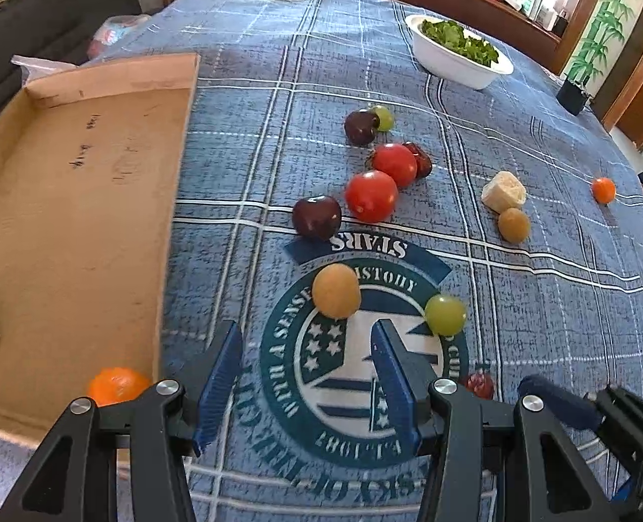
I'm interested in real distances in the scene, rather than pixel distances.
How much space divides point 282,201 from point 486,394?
170 mm

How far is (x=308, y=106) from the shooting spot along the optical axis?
251 mm

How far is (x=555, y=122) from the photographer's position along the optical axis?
34.9cm

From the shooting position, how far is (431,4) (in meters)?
0.572

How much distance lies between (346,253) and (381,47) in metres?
0.328

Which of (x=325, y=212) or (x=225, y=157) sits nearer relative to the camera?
(x=325, y=212)

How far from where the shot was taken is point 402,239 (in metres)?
0.199

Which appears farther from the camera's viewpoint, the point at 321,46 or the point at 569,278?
the point at 321,46

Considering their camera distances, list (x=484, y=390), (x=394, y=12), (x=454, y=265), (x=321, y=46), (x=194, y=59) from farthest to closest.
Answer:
(x=394, y=12) > (x=321, y=46) > (x=194, y=59) > (x=454, y=265) > (x=484, y=390)

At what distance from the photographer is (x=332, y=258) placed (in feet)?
0.606

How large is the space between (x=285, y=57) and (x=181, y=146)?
0.616ft

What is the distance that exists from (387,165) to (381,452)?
0.571ft

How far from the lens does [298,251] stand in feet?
0.603

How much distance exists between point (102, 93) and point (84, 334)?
0.788ft

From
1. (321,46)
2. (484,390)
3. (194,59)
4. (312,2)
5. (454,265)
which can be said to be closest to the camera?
(484,390)

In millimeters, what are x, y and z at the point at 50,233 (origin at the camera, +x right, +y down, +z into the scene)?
(-183, -16, 150)

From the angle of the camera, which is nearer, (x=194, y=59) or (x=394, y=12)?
(x=194, y=59)

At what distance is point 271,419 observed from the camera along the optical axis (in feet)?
0.447

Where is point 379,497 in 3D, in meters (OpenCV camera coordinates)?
(0.031, 0.121, 0.123)

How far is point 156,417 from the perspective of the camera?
6.3 cm

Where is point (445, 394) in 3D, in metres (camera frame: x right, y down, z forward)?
(0.034, 0.037, 0.075)

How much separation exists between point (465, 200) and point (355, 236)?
0.340ft

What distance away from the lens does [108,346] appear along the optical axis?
0.438 ft
